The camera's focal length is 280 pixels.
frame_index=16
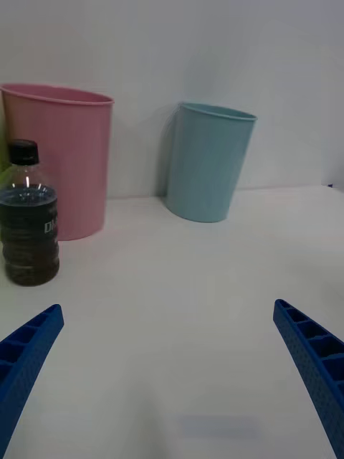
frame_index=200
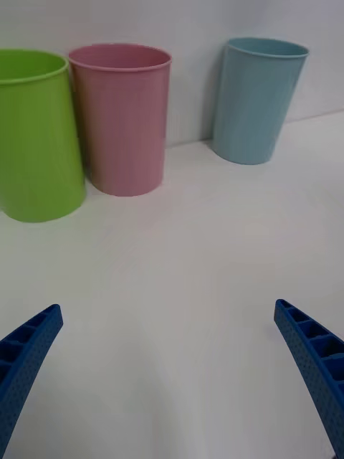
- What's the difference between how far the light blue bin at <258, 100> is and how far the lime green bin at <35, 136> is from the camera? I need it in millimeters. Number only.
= 169
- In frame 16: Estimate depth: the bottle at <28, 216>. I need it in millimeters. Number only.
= 324
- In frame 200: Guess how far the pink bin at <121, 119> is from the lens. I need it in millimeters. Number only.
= 436
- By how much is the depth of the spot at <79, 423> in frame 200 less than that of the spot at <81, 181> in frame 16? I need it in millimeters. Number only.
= 176
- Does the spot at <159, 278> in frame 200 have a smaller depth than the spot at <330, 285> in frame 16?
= Yes.
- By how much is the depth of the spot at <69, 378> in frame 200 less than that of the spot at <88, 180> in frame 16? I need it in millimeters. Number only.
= 155
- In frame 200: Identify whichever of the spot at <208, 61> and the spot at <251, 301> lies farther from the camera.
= spot at <208, 61>
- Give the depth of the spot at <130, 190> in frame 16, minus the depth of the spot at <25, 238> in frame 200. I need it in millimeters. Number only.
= 215
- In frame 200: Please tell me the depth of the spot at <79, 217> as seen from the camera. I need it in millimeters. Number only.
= 497
